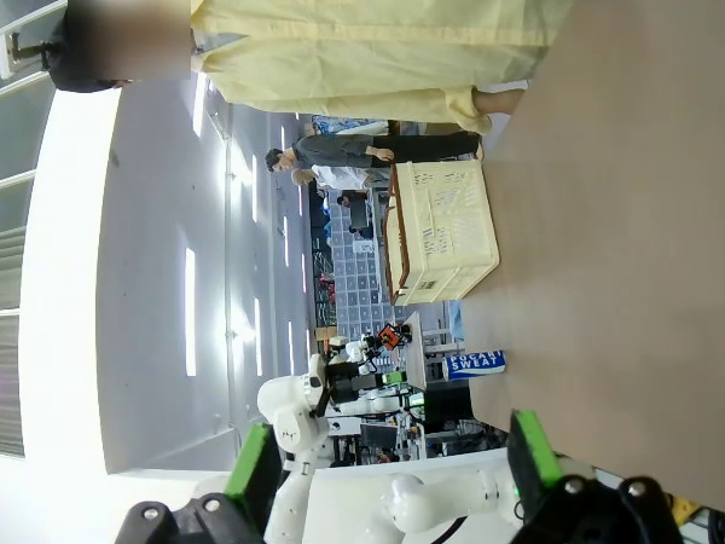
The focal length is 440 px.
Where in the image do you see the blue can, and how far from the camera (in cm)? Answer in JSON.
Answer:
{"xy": [474, 364], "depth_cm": 91.1}

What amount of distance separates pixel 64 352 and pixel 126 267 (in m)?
0.668

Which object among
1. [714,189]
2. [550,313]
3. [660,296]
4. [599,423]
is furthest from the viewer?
[550,313]

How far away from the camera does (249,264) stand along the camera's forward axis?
16.196ft

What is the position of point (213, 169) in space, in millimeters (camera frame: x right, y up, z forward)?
(-1461, 1011, 4048)

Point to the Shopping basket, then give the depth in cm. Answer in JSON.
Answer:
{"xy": [439, 233], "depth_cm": 90.4}

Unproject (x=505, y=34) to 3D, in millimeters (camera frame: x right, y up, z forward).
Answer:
(232, 387, 612)

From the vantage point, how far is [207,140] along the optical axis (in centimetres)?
390.8

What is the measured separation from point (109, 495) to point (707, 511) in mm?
2486

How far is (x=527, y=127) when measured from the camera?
683 millimetres

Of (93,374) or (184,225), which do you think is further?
(184,225)

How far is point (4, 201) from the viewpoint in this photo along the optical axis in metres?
2.531

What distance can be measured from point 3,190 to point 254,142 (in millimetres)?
3284

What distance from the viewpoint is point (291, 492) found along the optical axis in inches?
34.59

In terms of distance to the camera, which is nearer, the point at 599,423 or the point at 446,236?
the point at 599,423

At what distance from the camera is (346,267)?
605.4 cm

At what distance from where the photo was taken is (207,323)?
369.7cm

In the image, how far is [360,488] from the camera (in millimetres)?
1837

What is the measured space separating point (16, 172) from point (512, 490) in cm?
368.1
